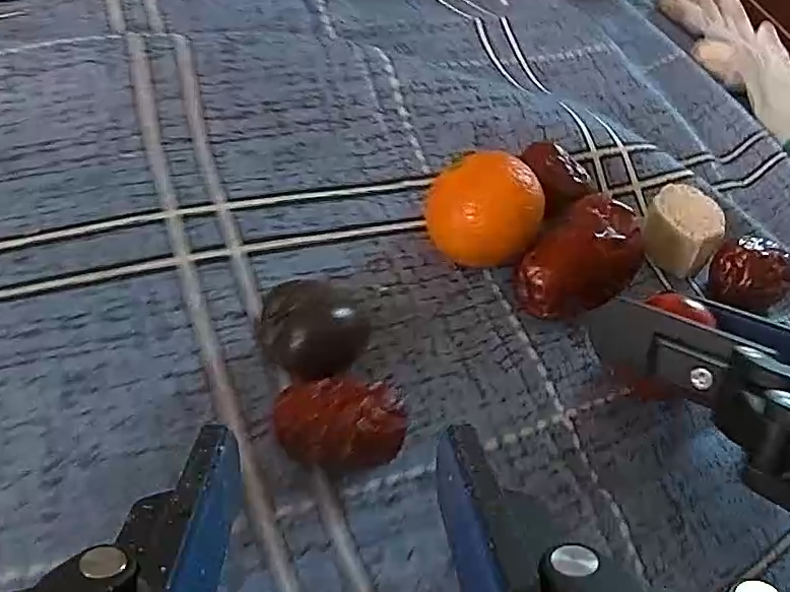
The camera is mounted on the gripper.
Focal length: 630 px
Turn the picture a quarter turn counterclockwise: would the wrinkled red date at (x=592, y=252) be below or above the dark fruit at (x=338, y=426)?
Above.
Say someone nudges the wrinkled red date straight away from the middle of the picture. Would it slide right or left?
Right.
